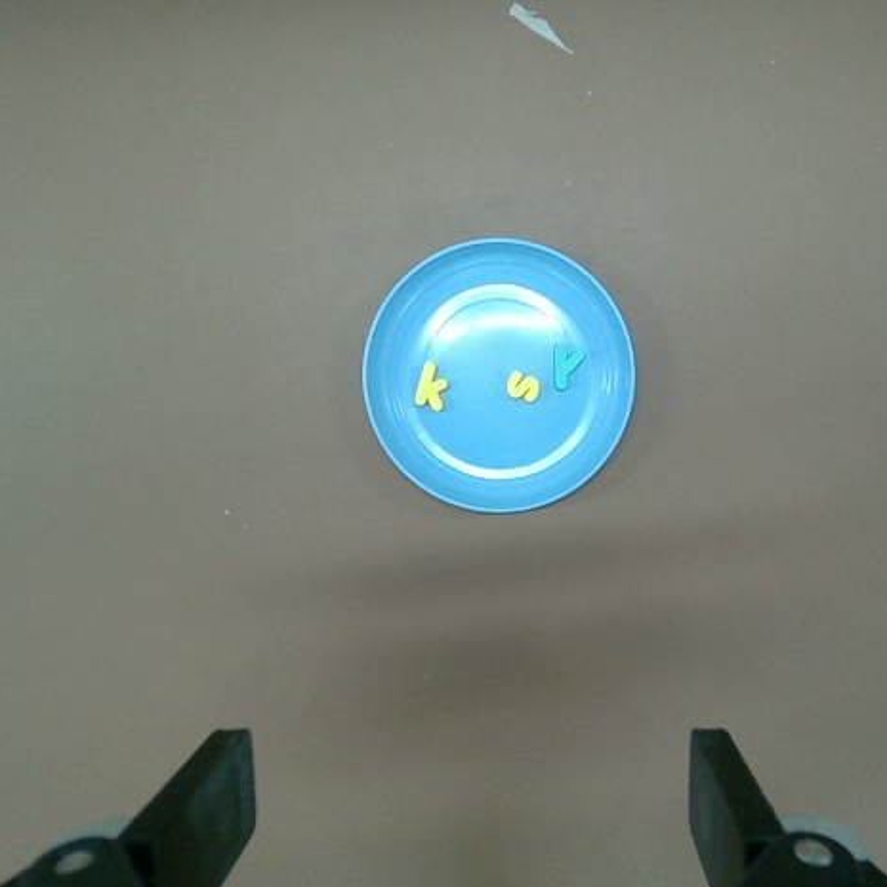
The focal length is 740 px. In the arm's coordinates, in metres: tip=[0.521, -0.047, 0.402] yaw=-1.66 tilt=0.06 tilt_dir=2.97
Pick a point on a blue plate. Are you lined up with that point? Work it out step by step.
Blue plate: pixel (498, 454)
Spot straight below the gripper: (510, 471)
Gap right in the picture ≈ -0.008 m
Gap up in the picture ≈ 0.013 m
Picture right, in the arm's axes = (cos(yaw), sin(yaw)) = (cos(-1.66), sin(-1.66)) = (-0.089, -0.996)
Picture up, in the arm's axes = (-sin(yaw), cos(yaw)) = (0.996, -0.089)
Move = gap right * picture right + gap up * picture up = -0.008 * (-0.089, -0.996) + 0.013 * (0.996, -0.089) = (0.014, 0.007) m
Goal = tip + move = (0.521, -0.047) + (0.014, 0.007) = (0.535, -0.040) m
Length of the move = sqrt(0.014^2 + 0.007^2) = 0.016 m
Lined up (within 0.02 m)? 0.016 < 0.02, so yes
